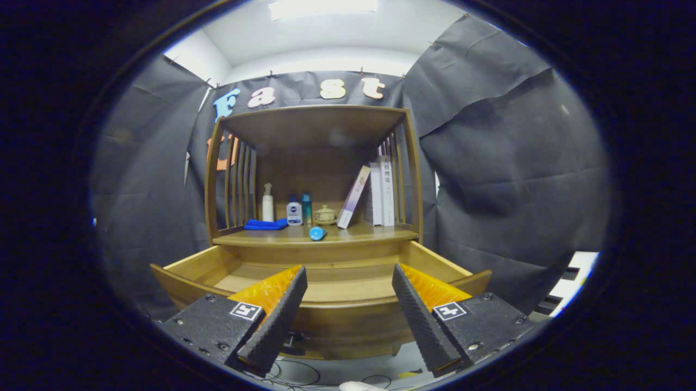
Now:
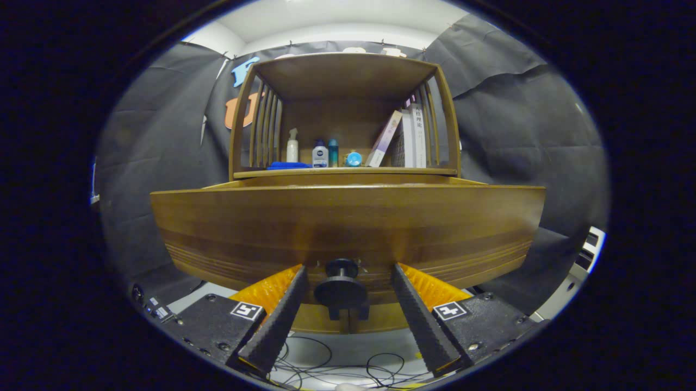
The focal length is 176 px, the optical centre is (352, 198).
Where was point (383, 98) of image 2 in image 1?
[355, 145]
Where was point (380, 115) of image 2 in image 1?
[352, 165]
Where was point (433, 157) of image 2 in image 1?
[400, 214]
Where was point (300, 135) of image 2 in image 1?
[275, 189]
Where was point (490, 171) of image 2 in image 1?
[466, 208]
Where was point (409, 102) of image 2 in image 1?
[380, 150]
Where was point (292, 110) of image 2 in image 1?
[267, 159]
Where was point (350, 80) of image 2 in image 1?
[318, 132]
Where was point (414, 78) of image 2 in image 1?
[383, 126]
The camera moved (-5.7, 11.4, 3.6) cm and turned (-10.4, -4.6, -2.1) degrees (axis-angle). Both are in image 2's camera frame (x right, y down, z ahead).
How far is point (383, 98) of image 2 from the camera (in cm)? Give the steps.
Same point in image 1: (355, 145)
Lens distortion: too large to triangulate
Estimated depth ≈ 63.7 cm
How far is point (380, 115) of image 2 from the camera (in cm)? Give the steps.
Same point in image 1: (352, 165)
Lens distortion: too large to triangulate
Estimated depth ≈ 68.9 cm
